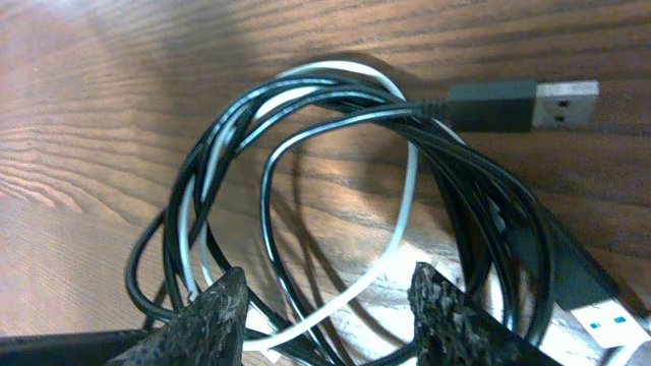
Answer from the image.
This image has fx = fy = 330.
**Tell which is farther away: the spot at pixel 42,128 or the spot at pixel 412,142. Answer in a sentence.**
The spot at pixel 42,128 is farther.

**Tell me if the spot at pixel 559,115 is nearer to the camera than 5.5 inches. Reply YES or NO.**
YES

**I want to know how far the spot at pixel 556,219 is from the camera. Report lengths in inches. No need to be exact. Answer in a sentence.**
It's about 4 inches away.

**Depth estimate for the spot at pixel 222,287, please. Report lengths in inches. No need to be exact. Tell me briefly.**
Depth: 3 inches.

**What distance separates the spot at pixel 599,187 from the camera, in inches? No need to be exact. Tell me briefly.**
4 inches or so.

